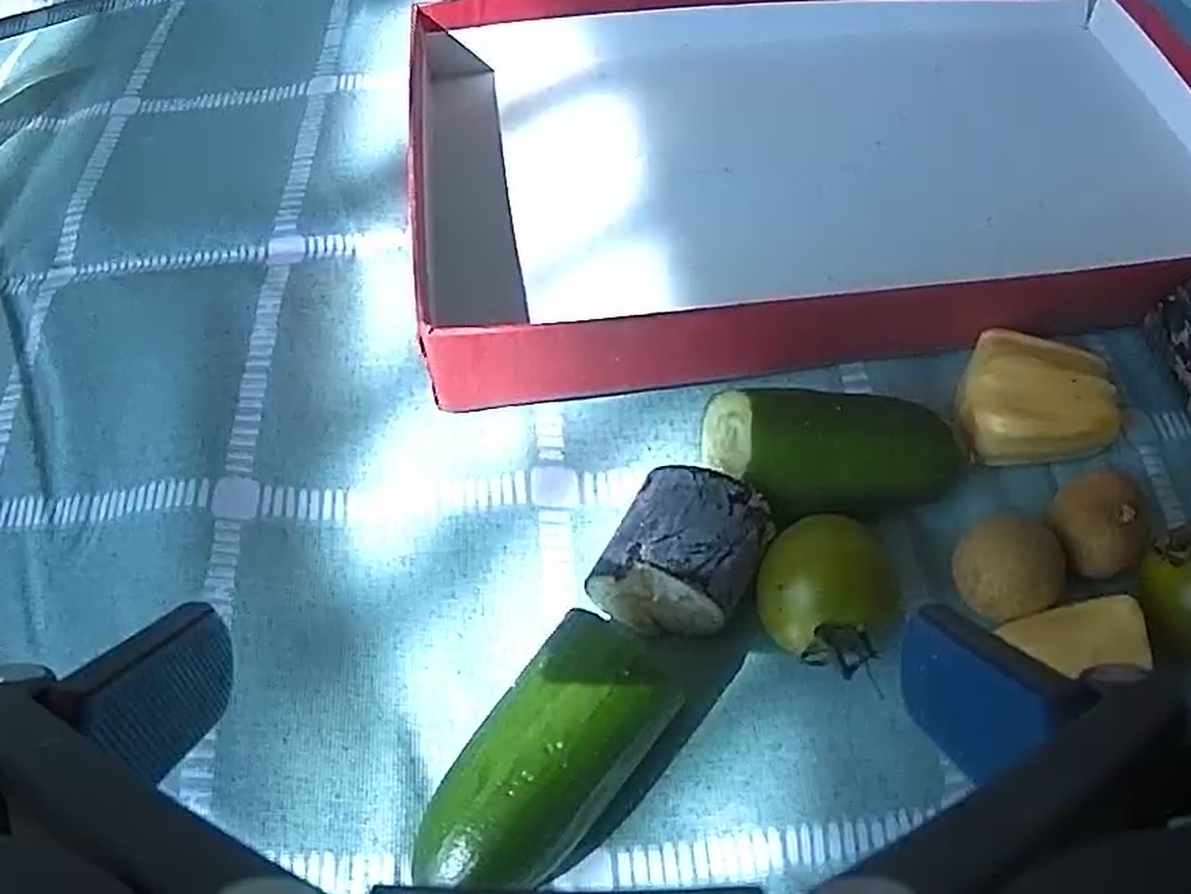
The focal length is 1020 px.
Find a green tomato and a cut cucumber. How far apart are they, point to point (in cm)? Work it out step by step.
Green tomato: pixel (830, 592), depth ~ 22.2 cm
Cut cucumber: pixel (558, 746), depth ~ 20.0 cm
Gap across the image ~ 6.8 cm
Depth gap = 22.2 - 20.0 = 2.2 cm
Distance = sqrt(gap across the image**2 + depth gap**2) = sqrt(6.8**2 + 2.2**2) = 7.1 cm
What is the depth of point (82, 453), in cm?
28.6
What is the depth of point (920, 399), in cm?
28.6
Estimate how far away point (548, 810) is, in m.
0.20
